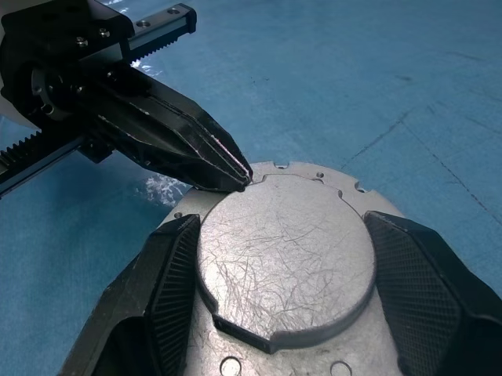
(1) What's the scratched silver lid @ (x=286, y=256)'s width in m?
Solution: 0.053
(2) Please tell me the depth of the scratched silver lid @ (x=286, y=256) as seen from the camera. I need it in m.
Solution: 0.089
